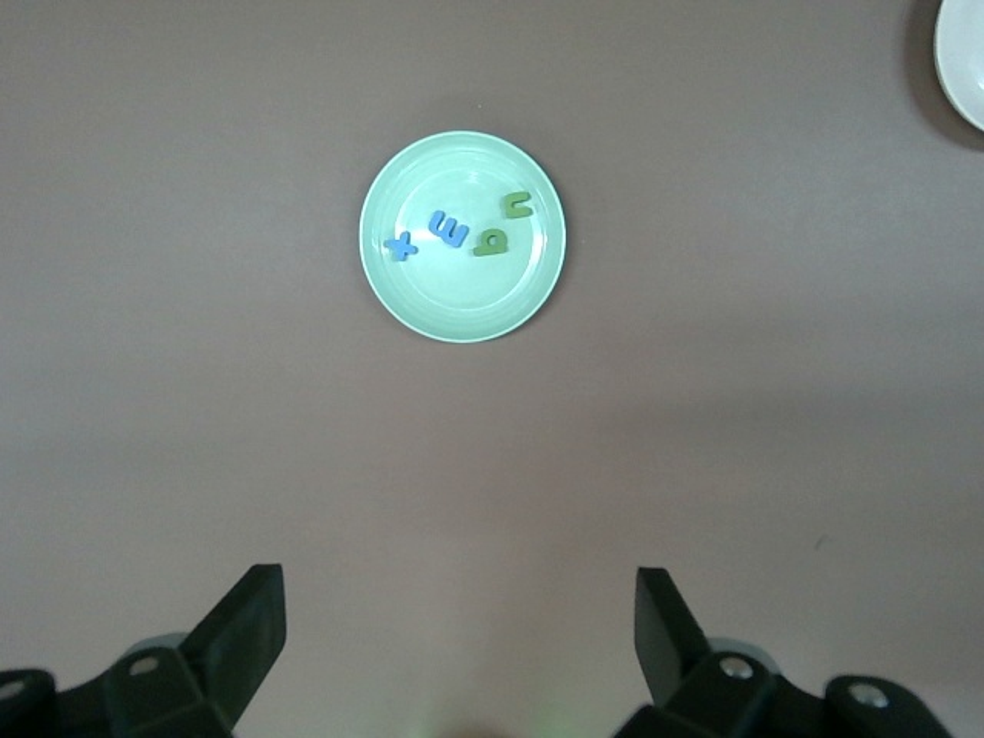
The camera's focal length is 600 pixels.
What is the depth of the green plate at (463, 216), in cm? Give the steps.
True size ≈ 19.9 cm
Edges: (462, 131), (462, 342)
Apparent size = 342 − 131 = 211 px
Depth = focal length × true size ÷ apparent size = 600 × 19.9 ÷ 211 = 56.6 cm
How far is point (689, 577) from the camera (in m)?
0.649
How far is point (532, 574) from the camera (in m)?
0.657
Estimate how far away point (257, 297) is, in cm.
61.5
